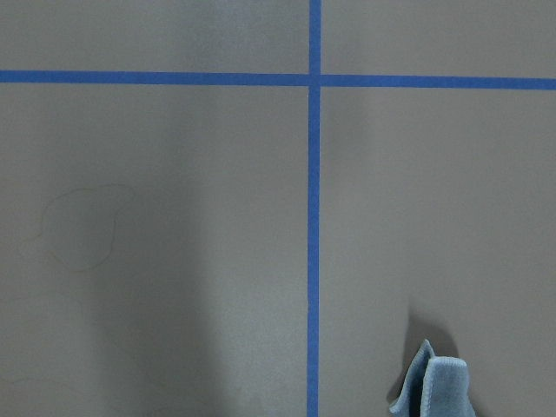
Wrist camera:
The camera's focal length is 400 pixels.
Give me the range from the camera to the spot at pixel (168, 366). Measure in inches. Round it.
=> roughly 14 inches
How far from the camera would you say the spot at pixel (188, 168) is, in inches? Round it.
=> roughly 13 inches
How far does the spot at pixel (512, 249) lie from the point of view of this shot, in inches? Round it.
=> roughly 14 inches
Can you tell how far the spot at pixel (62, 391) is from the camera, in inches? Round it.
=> roughly 13 inches
